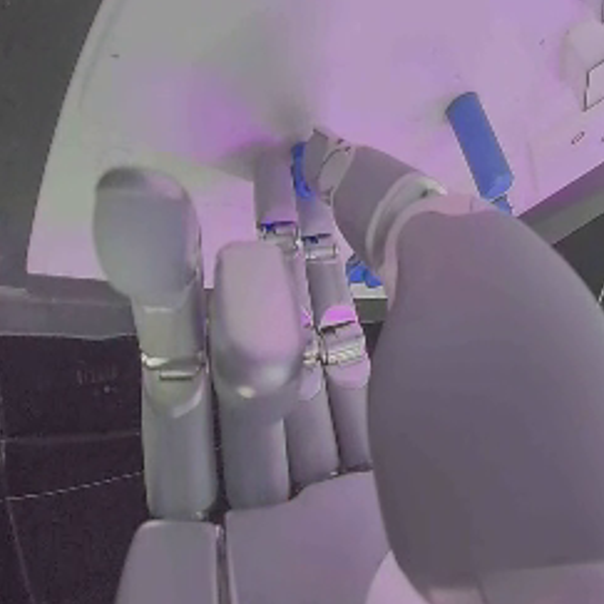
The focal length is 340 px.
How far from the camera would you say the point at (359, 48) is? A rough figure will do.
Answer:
It's 0.10 metres away.
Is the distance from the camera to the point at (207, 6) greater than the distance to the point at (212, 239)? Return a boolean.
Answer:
false
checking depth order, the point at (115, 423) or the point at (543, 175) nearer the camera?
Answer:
The point at (543, 175), it seems.
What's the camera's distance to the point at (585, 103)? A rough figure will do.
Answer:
Around 0.12 metres.
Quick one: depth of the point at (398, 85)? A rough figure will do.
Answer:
Looks like 0.12 metres.
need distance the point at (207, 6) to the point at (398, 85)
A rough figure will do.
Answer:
Close to 0.08 metres.
